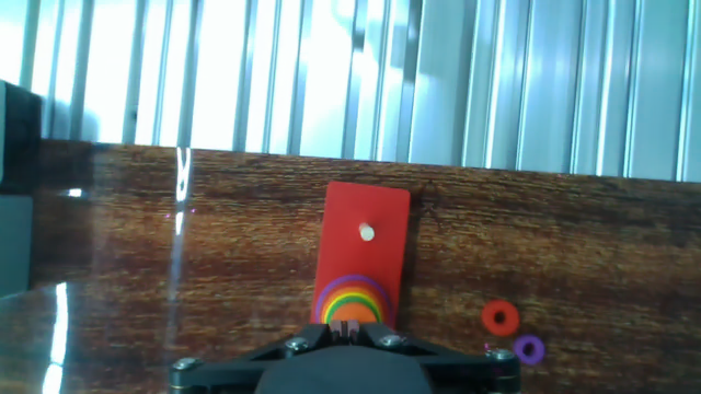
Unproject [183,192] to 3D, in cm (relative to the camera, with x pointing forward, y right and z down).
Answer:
(35.8, -12.3, 0.0)

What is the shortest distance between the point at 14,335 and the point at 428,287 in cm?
29.9

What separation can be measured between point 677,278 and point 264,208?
0.30m

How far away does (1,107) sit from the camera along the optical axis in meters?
0.33

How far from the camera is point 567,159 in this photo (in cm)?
36.0

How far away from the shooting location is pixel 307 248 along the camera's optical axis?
1.173ft

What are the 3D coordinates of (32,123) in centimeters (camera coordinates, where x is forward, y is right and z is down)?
(35.6, -23.0, -5.0)

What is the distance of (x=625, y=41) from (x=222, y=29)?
0.966 feet

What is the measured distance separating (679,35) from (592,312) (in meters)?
0.21

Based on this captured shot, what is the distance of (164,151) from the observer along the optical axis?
35.9cm

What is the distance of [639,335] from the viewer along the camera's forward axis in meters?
0.35

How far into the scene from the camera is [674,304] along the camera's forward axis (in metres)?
0.35

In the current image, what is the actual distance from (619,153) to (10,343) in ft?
1.51

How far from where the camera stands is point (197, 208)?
0.36 m

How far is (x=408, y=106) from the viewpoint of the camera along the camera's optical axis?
1.189 feet

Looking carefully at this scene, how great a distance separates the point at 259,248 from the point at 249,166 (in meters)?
0.06

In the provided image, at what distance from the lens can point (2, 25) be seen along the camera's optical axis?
1.192 ft

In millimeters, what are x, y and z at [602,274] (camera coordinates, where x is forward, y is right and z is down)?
(355, 178, 58)
